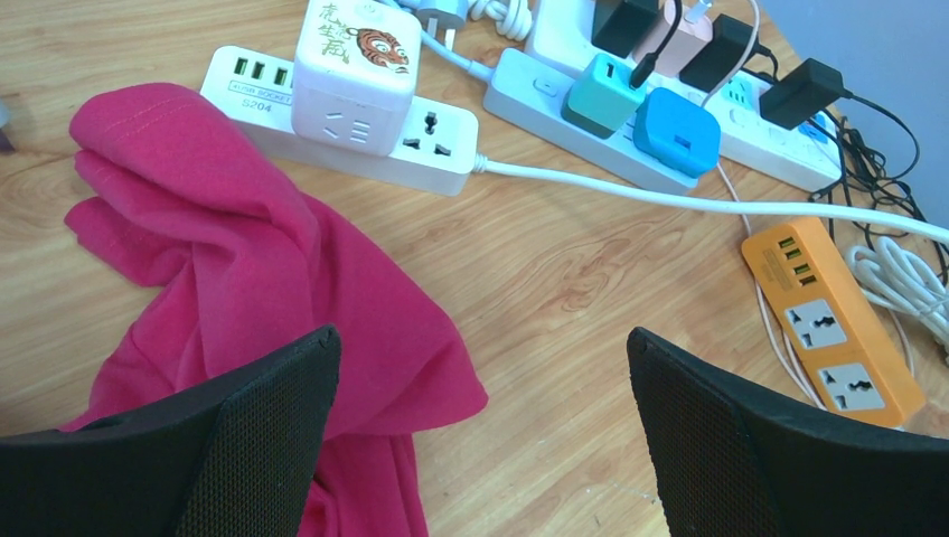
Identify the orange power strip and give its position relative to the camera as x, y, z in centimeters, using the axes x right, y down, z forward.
(25.9, 6.0, 33.5)
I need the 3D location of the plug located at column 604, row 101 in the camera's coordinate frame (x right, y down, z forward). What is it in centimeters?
(8.0, -11.3, 31.6)
